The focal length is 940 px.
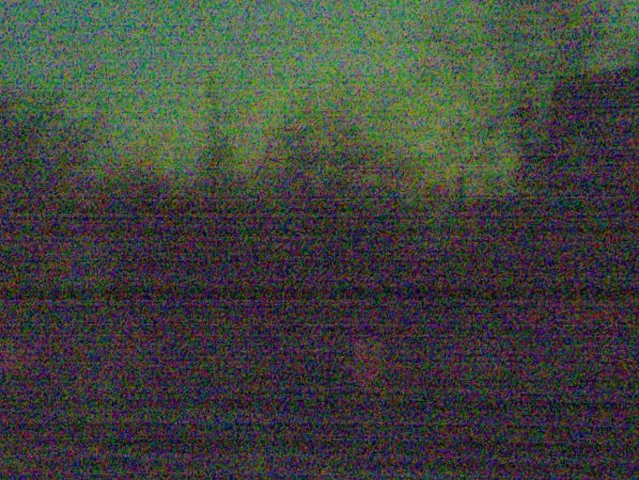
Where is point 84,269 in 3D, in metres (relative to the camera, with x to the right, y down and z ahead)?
(-6.20, 0.74, 24.16)

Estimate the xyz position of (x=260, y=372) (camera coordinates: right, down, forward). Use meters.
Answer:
(-1.28, 2.76, 20.16)

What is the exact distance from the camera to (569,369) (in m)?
18.5

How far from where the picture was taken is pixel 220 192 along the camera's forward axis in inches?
939

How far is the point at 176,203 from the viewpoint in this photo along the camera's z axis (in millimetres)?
23697

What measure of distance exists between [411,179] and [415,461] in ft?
20.0

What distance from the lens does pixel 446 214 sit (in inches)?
837

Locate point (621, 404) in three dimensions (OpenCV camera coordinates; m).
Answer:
(4.37, 2.37, 14.73)

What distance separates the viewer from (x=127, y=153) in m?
24.5

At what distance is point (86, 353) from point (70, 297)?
8.64ft

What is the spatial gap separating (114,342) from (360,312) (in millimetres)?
6184

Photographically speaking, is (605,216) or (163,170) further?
(163,170)

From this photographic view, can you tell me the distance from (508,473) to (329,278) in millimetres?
5654

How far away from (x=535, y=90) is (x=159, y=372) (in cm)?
1131

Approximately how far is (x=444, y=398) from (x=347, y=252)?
23.7ft

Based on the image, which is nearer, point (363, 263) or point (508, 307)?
point (508, 307)

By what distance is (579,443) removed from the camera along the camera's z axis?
61.8 feet

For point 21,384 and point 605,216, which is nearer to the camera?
point 21,384

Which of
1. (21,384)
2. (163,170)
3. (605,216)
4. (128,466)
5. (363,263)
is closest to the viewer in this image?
(21,384)

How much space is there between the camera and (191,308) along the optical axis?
22634mm

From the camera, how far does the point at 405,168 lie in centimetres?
2199

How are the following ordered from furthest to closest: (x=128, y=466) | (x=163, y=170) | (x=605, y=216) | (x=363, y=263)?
(x=163, y=170)
(x=128, y=466)
(x=363, y=263)
(x=605, y=216)

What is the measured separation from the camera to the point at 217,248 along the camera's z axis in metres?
24.6
